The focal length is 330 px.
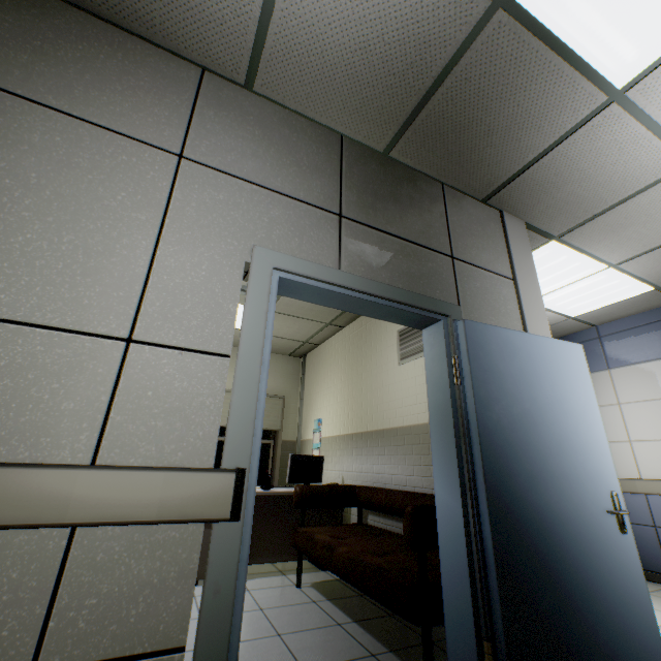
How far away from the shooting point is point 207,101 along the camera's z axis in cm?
188

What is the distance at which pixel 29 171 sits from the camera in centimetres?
135

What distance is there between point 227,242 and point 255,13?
3.88 feet

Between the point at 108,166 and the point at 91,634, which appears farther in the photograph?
the point at 108,166

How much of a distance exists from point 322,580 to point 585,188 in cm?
453

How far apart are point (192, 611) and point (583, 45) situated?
15.5ft

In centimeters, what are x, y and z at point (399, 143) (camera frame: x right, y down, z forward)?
(48, -132, 233)

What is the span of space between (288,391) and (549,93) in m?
5.90

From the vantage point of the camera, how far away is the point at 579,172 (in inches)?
98.8

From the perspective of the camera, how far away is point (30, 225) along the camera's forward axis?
1287 mm

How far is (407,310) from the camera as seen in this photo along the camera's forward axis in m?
2.02

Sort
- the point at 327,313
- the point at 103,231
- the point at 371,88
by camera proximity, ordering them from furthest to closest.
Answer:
the point at 327,313 → the point at 371,88 → the point at 103,231

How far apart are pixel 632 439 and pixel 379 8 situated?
18.4ft

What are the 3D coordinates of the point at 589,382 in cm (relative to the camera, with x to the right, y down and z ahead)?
(180, 36, 230)

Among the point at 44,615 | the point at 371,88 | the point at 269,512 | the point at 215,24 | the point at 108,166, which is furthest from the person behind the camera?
the point at 269,512

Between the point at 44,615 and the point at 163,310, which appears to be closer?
the point at 44,615

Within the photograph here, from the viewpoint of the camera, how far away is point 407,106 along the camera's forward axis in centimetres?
209

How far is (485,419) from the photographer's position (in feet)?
6.12

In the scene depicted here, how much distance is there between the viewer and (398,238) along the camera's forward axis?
2.21 meters

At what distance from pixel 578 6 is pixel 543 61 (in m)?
0.24

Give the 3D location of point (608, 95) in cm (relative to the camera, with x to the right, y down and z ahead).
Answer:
(169, -142, 200)

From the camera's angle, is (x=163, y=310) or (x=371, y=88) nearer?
(x=163, y=310)

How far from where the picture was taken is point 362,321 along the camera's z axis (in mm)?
4969
